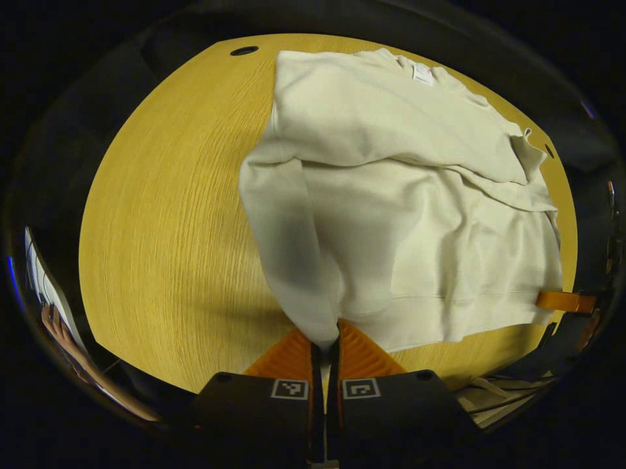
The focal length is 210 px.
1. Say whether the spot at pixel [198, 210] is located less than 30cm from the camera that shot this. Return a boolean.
true
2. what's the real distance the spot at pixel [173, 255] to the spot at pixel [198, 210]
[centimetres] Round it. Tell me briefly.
5cm or so.
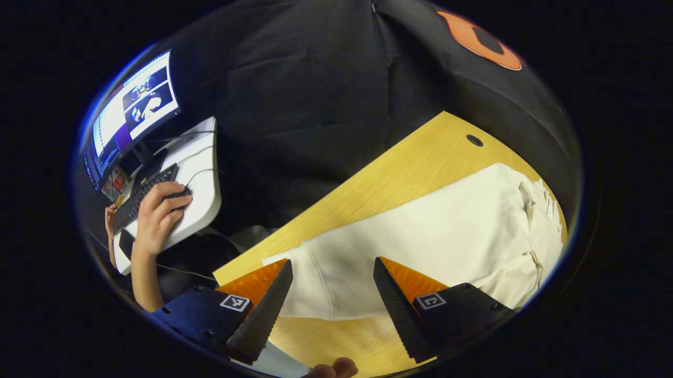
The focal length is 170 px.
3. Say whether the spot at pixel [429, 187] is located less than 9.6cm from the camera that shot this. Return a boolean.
false
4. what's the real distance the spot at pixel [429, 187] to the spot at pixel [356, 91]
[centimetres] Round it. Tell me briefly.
52cm or so.
